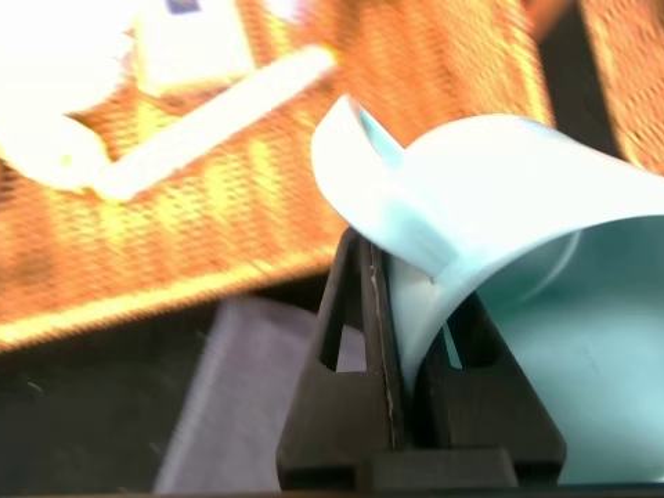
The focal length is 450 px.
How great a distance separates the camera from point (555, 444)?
0.062 meters

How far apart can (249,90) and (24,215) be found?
14.0cm

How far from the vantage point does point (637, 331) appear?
0.113 meters

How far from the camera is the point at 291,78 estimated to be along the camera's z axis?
0.845 feet

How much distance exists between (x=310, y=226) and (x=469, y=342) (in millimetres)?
190

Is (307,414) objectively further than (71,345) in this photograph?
No

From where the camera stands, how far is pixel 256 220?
264 millimetres

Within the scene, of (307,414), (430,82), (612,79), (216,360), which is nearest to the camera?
(307,414)

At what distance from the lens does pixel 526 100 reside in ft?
0.761

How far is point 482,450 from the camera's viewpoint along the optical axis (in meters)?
0.060

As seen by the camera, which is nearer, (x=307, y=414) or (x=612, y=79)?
(x=307, y=414)

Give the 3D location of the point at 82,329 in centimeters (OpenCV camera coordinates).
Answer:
(-13.7, 4.4, 25.0)

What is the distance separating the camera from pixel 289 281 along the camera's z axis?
26.8 centimetres

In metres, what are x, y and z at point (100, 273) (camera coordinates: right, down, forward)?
(-0.127, 0.013, 0.250)

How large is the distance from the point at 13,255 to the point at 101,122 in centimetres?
8.6

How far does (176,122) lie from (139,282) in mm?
94

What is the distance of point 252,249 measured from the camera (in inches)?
10.32

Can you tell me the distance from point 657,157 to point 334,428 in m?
0.320

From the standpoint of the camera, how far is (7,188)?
0.245m

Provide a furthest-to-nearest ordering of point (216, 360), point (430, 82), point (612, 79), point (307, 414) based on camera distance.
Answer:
point (612, 79)
point (430, 82)
point (216, 360)
point (307, 414)

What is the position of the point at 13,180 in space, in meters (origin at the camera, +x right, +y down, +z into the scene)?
(-0.171, -0.037, 0.246)

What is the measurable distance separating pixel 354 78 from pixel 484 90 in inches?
3.15

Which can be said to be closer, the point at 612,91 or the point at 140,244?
the point at 140,244
